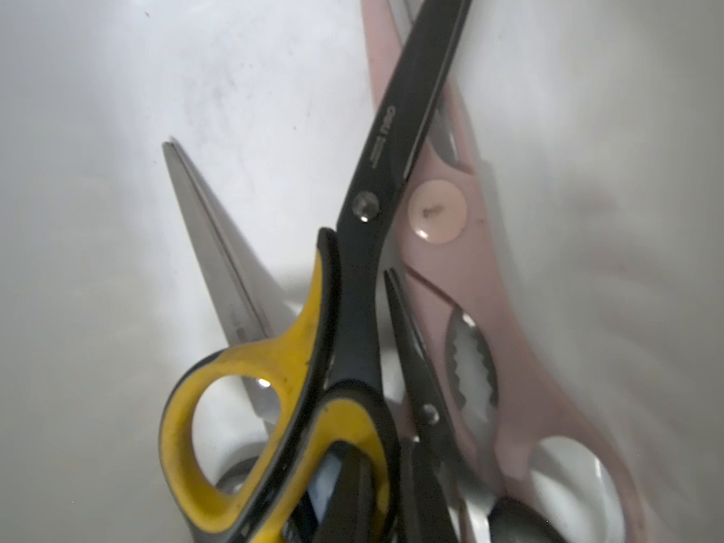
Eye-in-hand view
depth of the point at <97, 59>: 124 millimetres.
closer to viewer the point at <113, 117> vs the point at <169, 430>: The point at <169, 430>.
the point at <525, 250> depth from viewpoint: 104 millimetres.
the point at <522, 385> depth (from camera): 102 millimetres.
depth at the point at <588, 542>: 111 millimetres.
